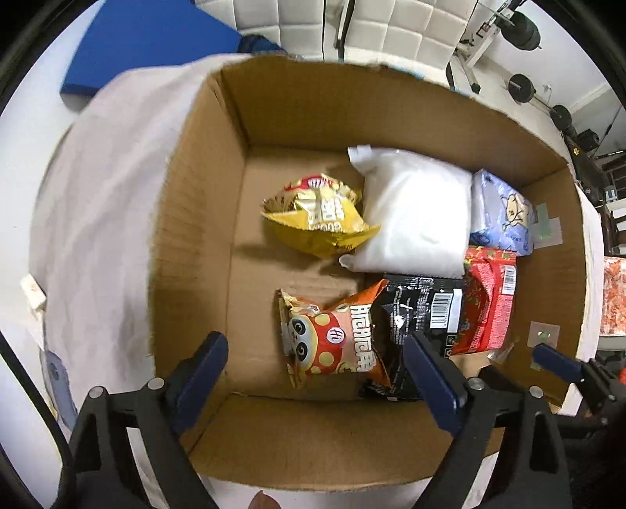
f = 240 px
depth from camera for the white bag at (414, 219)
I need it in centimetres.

Approximately 16.5 cm.

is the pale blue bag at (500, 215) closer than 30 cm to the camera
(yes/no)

Yes.

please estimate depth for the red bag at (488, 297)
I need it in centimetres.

Approximately 17.2 cm.

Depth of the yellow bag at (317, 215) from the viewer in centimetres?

Approximately 15.8 cm.

